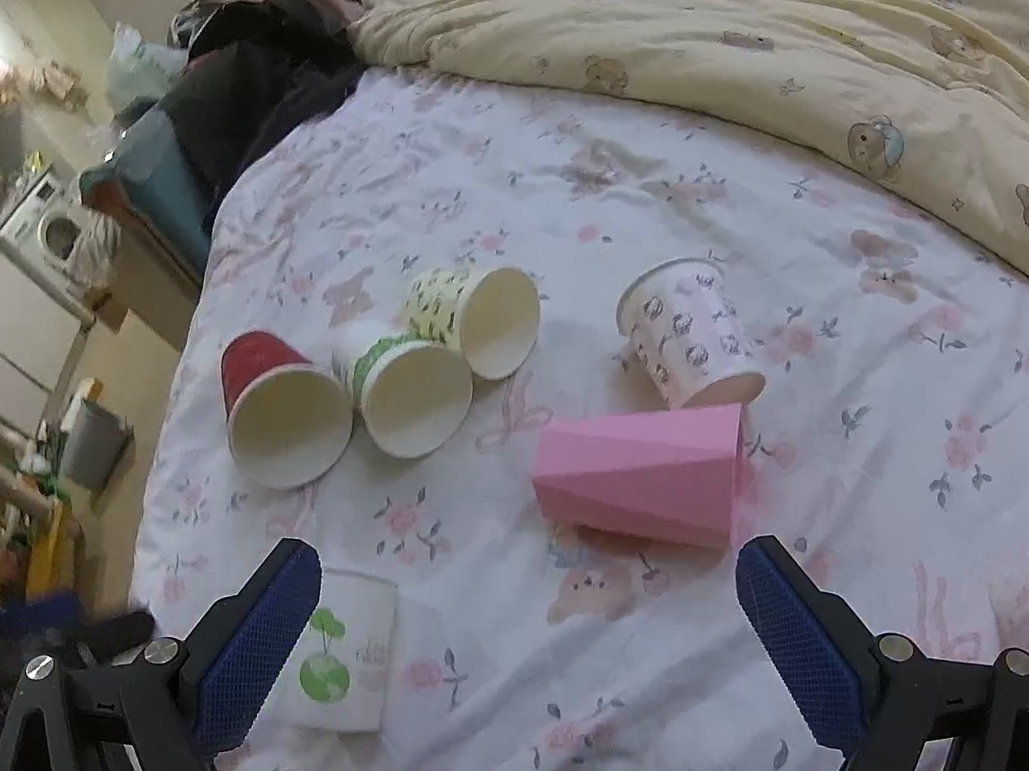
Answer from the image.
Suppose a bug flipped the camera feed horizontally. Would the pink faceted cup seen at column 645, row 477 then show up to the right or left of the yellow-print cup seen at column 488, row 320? left
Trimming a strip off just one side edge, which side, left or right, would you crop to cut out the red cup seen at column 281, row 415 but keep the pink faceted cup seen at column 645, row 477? left
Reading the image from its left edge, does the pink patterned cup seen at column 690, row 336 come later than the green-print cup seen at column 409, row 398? yes
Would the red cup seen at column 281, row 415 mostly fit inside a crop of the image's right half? no
